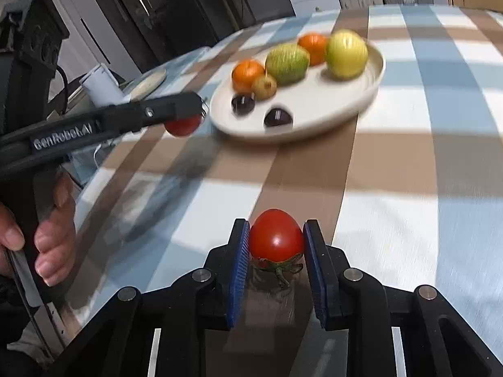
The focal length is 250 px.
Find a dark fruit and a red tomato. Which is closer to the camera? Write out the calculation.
Dark fruit: at (278, 116), depth ~ 21.5 cm
Red tomato: at (276, 235), depth ~ 10.9 cm
Comparison: 10.9 < 21.5
Answer: red tomato
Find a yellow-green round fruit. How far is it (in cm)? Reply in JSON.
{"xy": [345, 52], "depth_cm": 22.3}
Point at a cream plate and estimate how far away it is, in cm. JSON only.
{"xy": [319, 103], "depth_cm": 24.1}
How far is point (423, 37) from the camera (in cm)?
27.4
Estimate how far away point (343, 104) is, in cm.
22.7
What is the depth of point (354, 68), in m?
0.232
